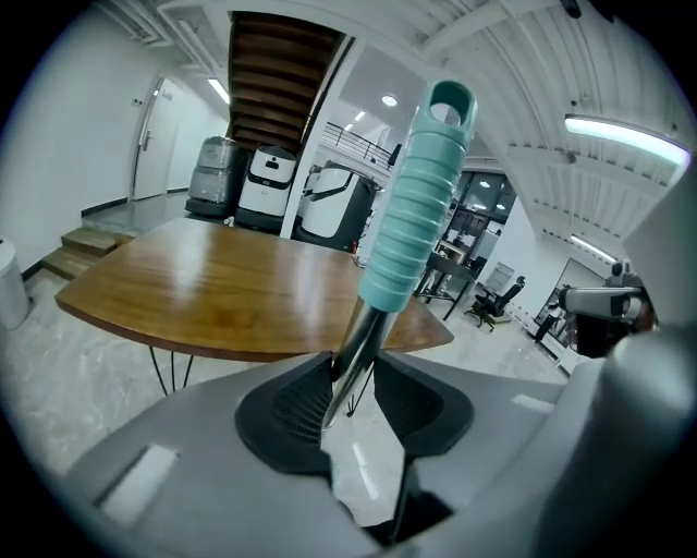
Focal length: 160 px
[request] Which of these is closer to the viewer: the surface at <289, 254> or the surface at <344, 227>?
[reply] That's the surface at <289, 254>.
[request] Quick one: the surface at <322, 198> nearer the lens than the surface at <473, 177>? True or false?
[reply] True.
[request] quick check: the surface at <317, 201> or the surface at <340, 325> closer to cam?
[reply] The surface at <340, 325> is in front.
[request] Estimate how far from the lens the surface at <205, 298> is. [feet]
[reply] Maybe 0.8 feet.
